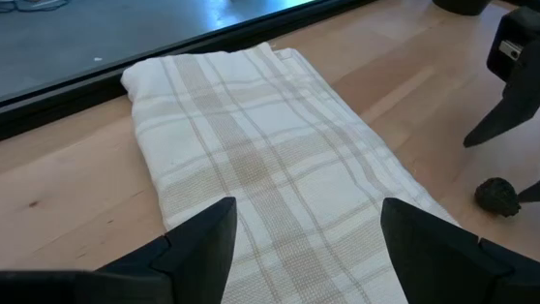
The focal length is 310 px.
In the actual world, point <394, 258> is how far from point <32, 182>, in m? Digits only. 0.233
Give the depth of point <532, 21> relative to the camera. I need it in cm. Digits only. 24.4
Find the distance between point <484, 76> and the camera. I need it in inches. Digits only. 14.4
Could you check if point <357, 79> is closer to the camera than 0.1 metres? no
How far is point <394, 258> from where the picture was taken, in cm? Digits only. 9.5
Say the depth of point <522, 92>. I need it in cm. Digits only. 23.0
